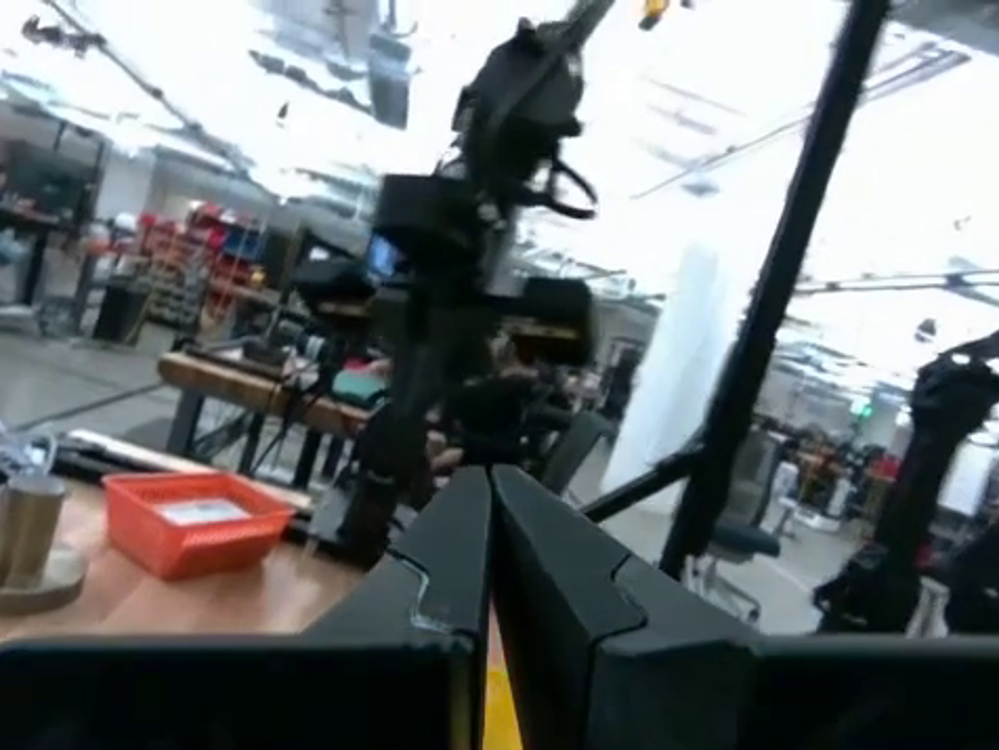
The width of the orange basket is 16.5 centimetres.
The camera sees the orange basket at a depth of 59.7 centimetres.
